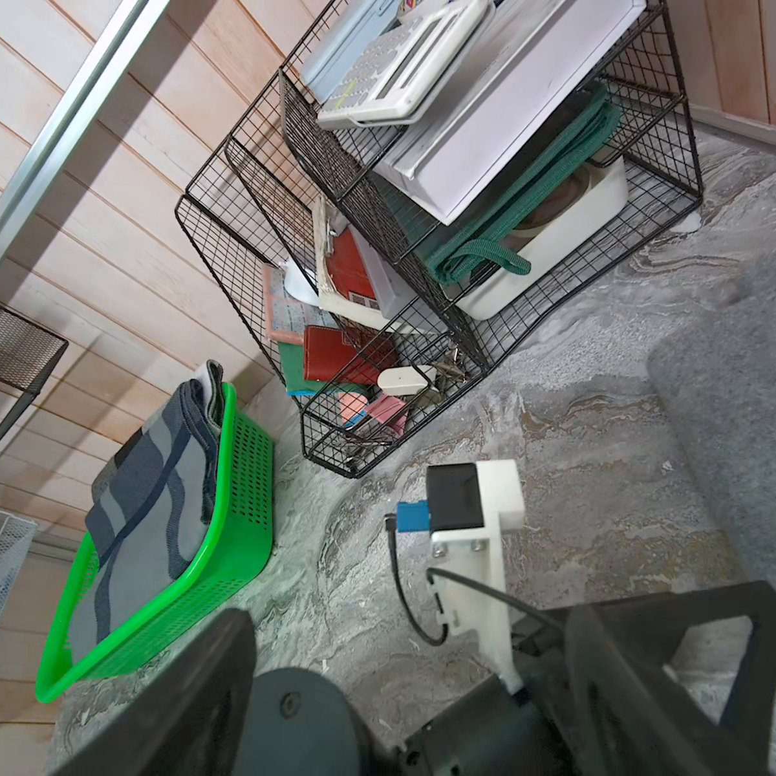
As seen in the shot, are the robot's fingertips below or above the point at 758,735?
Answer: above
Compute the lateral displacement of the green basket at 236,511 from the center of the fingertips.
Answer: left by 20.5 cm
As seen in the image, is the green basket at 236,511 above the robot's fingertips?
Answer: yes
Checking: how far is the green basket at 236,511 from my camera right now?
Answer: 48.2 cm
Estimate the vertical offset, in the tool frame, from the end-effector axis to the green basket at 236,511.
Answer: down by 24.5 cm
